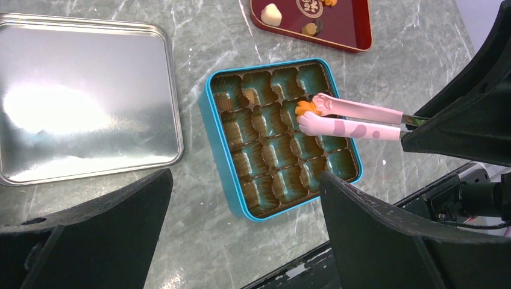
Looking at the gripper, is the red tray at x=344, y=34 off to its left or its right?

Right.

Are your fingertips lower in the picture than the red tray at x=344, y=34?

Yes.

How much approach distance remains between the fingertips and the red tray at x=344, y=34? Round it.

About 38 cm.

